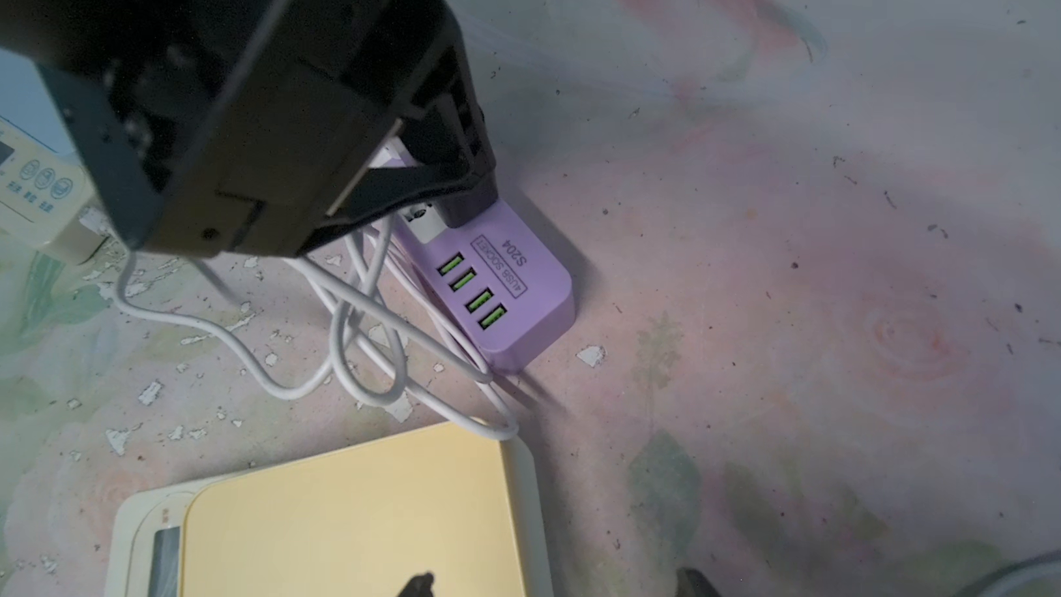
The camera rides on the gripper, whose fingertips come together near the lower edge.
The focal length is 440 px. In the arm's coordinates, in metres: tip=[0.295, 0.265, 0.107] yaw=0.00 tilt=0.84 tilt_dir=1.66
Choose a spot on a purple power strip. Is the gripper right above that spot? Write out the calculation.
Purple power strip: pixel (515, 301)
Spot straight below the gripper: (569, 561)
Gap right in the picture ≈ -0.019 m
Gap up in the picture ≈ 0.095 m
Picture right, in the arm's axes = (cos(yaw), sin(yaw)) = (cos(0.00), sin(0.00)) = (1.000, 0.000)
Picture up, in the arm's axes = (-sin(yaw), cos(yaw)) = (0.000, 1.000)
Move = gap right × picture right + gap up × picture up = -0.019 × (1.000, 0.000) + 0.095 × (0.000, 1.000) = (-0.019, 0.095) m
Target = tip + move = (0.295, 0.265) + (-0.019, 0.095) = (0.276, 0.360) m
Distance to move = √((-0.019)² + 0.095²) = 0.097 m
Lined up (within 0.02 m)? 0.097 ≥ 0.02, so no
